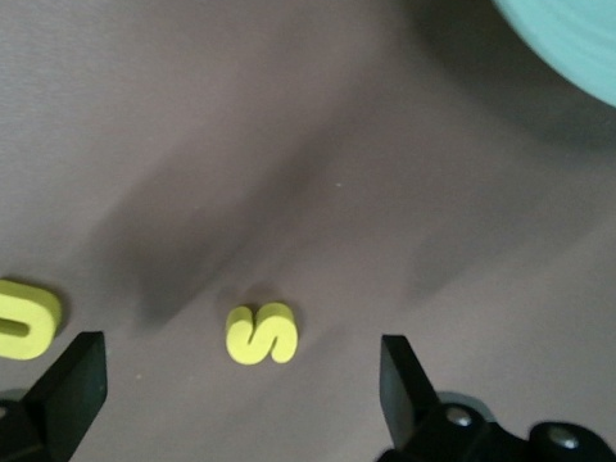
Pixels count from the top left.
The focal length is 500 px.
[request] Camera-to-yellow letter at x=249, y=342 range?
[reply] 6.7 inches
